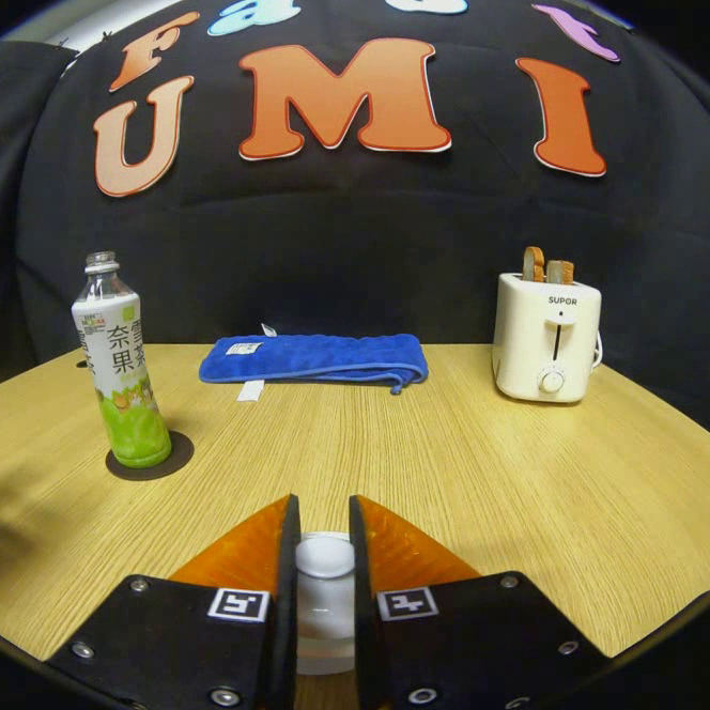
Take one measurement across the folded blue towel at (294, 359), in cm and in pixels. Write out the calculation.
Physical size ≈ 36.7 cm
Opposite edges: (206, 357), (427, 363)
Size in pixels = √((427 - 206)² + (363 - 357)²) = 221 px
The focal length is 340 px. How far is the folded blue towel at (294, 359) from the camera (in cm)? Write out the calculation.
Depth = focal length × physical size / size in pixels = 340 × 36.7 / 221 = 56.5 cm
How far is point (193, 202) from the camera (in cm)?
60.2
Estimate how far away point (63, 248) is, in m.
0.690
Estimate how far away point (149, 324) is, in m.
0.728
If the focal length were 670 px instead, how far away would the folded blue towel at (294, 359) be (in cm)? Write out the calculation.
Depth = focal length × physical size / size in pixels = 670 × 36.7 / 221 = 111.3 cm
